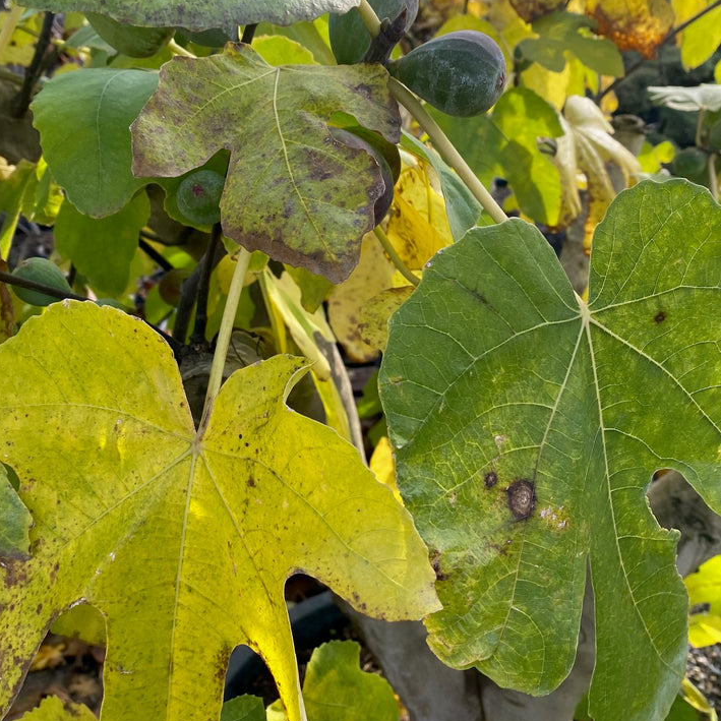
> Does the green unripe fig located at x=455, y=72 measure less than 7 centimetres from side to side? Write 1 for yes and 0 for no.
1
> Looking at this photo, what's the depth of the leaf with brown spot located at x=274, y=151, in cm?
36.2
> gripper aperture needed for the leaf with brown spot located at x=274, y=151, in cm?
8.6
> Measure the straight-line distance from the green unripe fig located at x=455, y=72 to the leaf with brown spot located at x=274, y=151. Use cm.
8.4
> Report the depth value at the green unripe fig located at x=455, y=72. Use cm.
39.7
